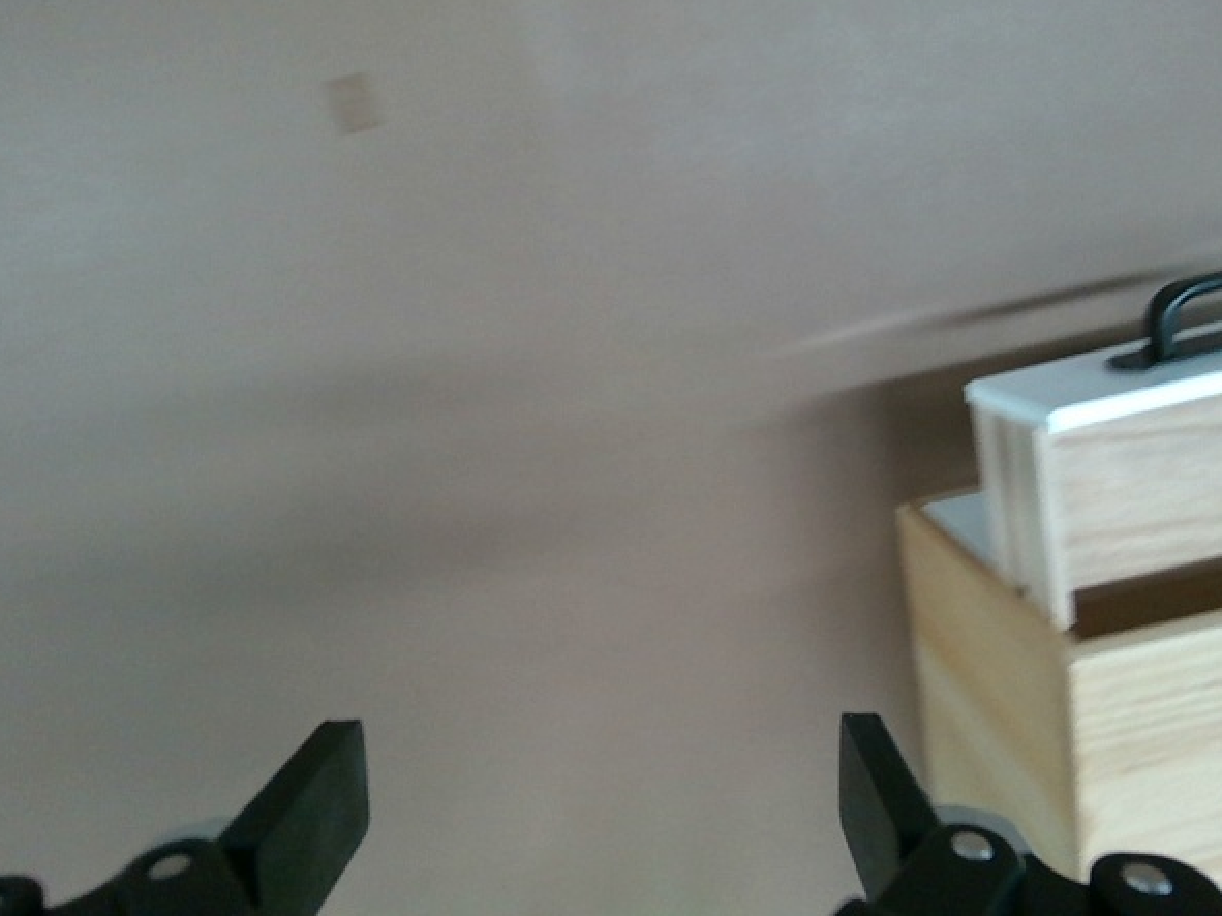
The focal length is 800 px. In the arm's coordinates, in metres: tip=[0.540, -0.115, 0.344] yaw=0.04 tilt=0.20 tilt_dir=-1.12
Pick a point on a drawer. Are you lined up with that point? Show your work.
Drawer: pixel (1148, 451)
Where the gripper would land: (595, 382)
Error right in the picture ~ 0.274 m
Error up in the picture ~ -0.018 m
Picture right, in the arm's axes = (cos(yaw), sin(yaw)) = (cos(0.04), sin(0.04)) = (0.999, 0.040)
Picture up, in the arm's axes = (-sin(yaw), cos(yaw)) = (-0.040, 0.999)
Move = error right * picture right + error up * picture up = 0.274 * (0.999, 0.040) + (-0.018) * (-0.040, 0.999) = (0.274, -0.007) m
Target = tip + move = (0.540, -0.115) + (0.274, -0.007) = (0.814, -0.122) m
Length of the move = sqrt(0.274**2 + (-0.007)**2) = 0.274 m
Lined up (within 0.02 m)? 0.274 >= 0.02, so no
